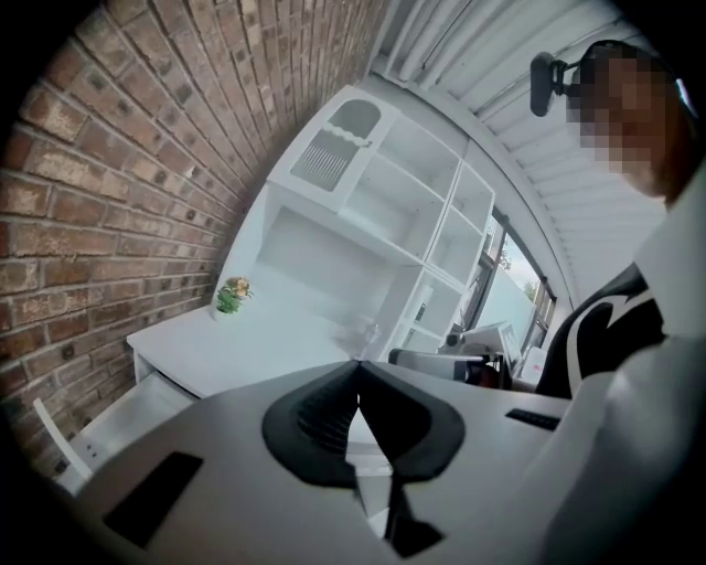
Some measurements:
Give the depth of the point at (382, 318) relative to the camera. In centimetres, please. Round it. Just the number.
80

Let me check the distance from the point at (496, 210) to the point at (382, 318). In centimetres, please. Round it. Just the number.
204

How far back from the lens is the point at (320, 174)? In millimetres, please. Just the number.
563

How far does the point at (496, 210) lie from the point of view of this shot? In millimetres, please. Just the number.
1562

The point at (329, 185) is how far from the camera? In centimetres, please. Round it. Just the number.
56

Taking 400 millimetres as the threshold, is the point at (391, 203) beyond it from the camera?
yep

